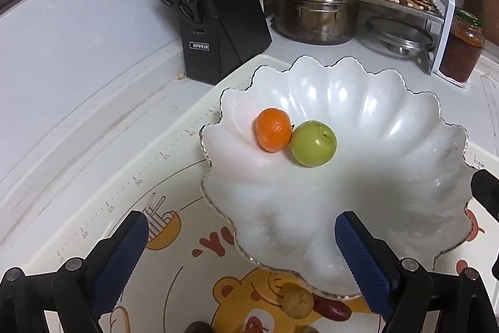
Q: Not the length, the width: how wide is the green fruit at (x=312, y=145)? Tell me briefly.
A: About 4.7 cm.
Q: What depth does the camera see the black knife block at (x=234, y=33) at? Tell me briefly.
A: Estimated at 36.7 cm.
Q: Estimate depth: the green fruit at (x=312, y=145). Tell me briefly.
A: Estimated at 23.8 cm.
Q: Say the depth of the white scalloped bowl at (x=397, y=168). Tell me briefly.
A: 24.7 cm or so.
